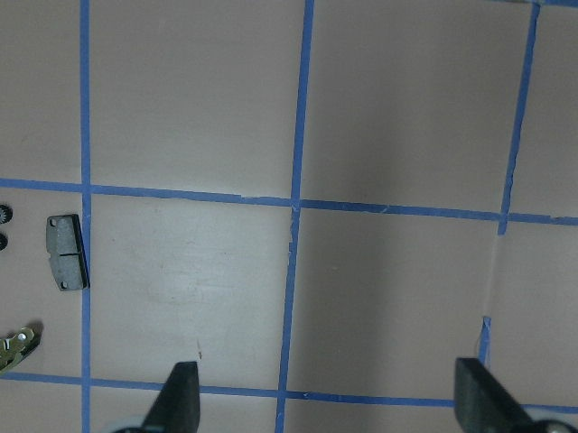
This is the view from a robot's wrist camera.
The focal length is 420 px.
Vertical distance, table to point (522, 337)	0.0 inches.
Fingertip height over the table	12.9 inches.
